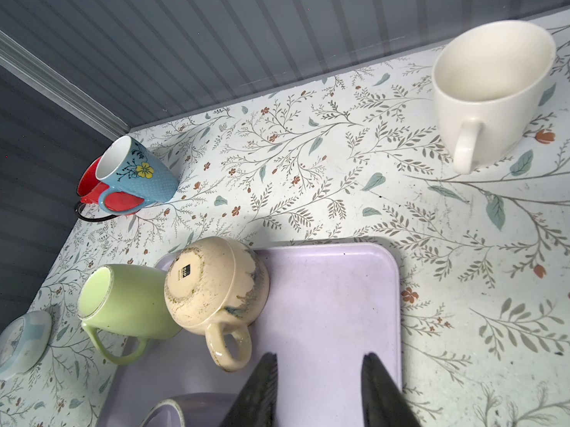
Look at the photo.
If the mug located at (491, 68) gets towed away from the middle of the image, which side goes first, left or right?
right
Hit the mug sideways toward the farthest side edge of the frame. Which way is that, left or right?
left
